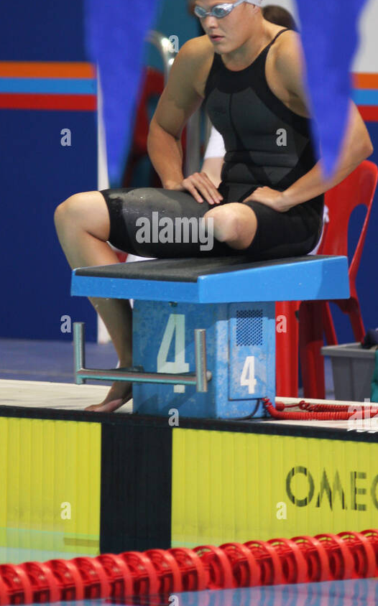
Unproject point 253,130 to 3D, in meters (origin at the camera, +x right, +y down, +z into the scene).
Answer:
(0.16, -0.44, 8.45)

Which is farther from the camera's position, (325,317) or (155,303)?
(325,317)

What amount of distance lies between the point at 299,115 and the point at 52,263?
757 centimetres

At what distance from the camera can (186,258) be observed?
8570 millimetres

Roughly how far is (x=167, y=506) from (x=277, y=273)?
2.15 ft

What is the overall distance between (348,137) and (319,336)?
314 cm

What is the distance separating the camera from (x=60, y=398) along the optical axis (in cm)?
923

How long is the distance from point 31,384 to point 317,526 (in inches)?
77.7

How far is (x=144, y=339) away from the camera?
839 cm

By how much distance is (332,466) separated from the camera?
793 centimetres

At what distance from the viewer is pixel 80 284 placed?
8241 mm

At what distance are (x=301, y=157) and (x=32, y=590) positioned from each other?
67.2 inches

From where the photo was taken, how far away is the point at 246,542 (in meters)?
7.87

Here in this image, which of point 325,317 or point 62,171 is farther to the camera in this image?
point 62,171

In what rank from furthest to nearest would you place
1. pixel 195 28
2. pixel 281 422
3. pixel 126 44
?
pixel 195 28, pixel 126 44, pixel 281 422

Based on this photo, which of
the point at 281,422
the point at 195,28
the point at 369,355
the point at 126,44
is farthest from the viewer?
the point at 195,28

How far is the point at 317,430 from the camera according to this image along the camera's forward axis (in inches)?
314

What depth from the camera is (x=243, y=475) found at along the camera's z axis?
26.6ft

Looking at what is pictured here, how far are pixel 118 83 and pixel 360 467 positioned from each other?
8.09m

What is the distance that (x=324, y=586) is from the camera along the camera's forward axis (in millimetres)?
7533

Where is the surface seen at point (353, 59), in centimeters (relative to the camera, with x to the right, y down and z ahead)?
(71, -105, 1438)

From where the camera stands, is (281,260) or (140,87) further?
(140,87)

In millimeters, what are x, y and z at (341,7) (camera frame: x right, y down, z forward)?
(643, -1246, 14005)
